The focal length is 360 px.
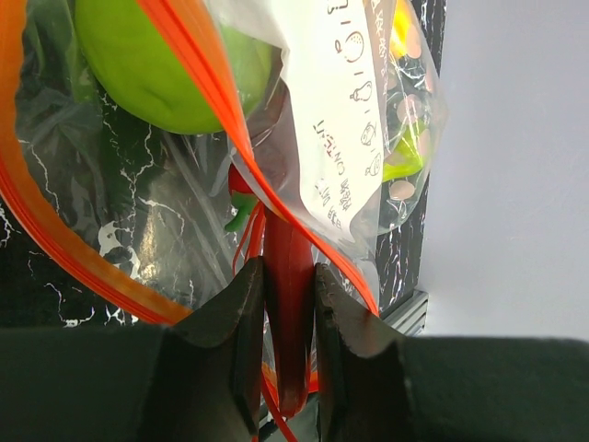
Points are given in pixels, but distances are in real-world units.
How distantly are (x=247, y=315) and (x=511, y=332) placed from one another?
73.6 cm

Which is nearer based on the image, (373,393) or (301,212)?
(373,393)

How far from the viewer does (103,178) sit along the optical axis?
20.0 cm

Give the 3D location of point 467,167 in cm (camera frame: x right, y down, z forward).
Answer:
(31.4, -10.5, 65.5)

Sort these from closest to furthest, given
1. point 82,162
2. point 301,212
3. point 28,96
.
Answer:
point 301,212 → point 28,96 → point 82,162

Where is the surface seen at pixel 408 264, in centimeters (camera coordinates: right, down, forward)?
(19.9, 7.1, 63.4)

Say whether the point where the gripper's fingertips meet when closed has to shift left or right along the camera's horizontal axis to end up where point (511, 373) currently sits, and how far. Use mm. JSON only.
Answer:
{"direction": "right", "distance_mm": 21}

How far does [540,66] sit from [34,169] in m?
0.694

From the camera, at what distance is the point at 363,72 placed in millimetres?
128

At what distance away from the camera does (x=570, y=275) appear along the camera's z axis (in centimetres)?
59.1

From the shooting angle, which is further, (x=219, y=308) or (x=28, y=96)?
(x=28, y=96)

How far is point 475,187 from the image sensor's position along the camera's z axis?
0.653 m

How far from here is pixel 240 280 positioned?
115 millimetres

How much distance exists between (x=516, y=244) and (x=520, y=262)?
3.4cm

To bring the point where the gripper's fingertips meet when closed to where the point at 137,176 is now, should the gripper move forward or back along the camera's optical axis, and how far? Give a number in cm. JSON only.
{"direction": "forward", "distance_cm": 6.7}

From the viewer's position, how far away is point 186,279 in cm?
25.7

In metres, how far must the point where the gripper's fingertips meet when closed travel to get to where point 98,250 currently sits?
0.124

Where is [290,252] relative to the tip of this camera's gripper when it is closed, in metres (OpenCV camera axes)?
(0.000, -0.010, -0.028)

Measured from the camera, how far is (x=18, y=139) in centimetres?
16.7

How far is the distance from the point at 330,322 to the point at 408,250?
0.570 meters

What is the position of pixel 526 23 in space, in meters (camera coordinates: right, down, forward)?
(0.373, -0.325, 0.574)

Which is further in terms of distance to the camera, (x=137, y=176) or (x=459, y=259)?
(x=459, y=259)

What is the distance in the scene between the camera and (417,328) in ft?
2.412

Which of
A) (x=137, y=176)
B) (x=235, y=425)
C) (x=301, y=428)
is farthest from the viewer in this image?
(x=301, y=428)

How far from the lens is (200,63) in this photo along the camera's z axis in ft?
0.274

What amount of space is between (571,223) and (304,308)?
640mm

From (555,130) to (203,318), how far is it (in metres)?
0.679
